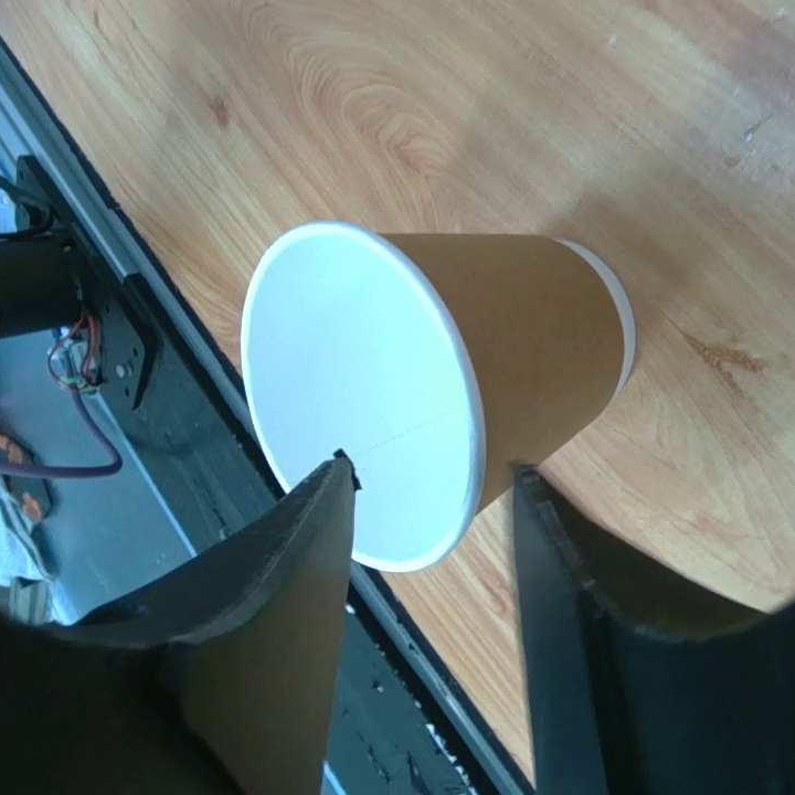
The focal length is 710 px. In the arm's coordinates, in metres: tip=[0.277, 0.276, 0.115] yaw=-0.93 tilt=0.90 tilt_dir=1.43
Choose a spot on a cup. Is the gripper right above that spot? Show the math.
Cup: pixel (442, 343)
Going straight down, the gripper lands at: (455, 464)
Offset right in the image ≈ -0.002 m
Offset up in the image ≈ 0.028 m
Image right, in the arm's axes = (cos(yaw), sin(yaw)) = (cos(-0.93), sin(-0.93)) = (0.598, -0.802)
Image up, in the arm's axes = (-sin(yaw), cos(yaw)) = (0.802, 0.598)
Move = offset right · image right + offset up · image up = -0.002 · (0.598, -0.802) + 0.028 · (0.802, 0.598) = (0.021, 0.018) m
Goal = tip + move = (0.277, 0.276) + (0.021, 0.018) = (0.298, 0.294) m
Distance to move = √(0.021² + 0.018²) = 0.028 m
Lined up (within 0.02 m)? 0.028 ≥ 0.02, so no
